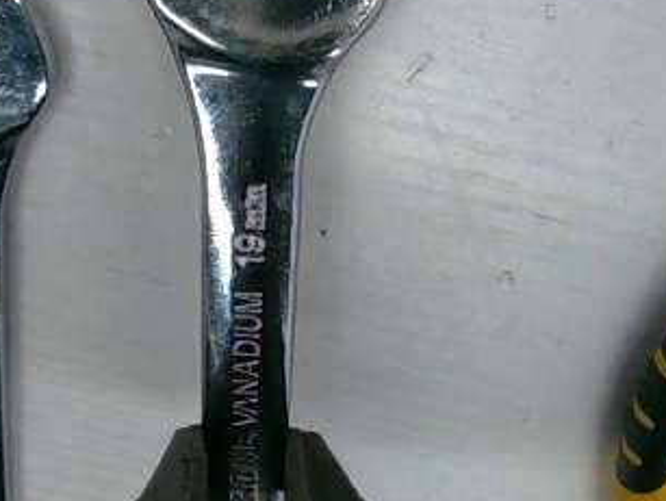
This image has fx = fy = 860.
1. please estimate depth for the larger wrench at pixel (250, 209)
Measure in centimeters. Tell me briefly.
Close to 12.8 cm.
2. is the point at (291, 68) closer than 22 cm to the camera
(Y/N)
Y
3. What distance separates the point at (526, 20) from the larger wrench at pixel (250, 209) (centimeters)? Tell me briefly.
About 5.0 cm.
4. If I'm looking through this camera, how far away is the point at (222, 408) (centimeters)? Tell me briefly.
I'd estimate 13.6 cm.
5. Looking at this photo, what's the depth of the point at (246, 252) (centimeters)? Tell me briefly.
Roughly 13.0 cm.
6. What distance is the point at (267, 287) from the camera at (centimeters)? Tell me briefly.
Close to 13.1 cm.
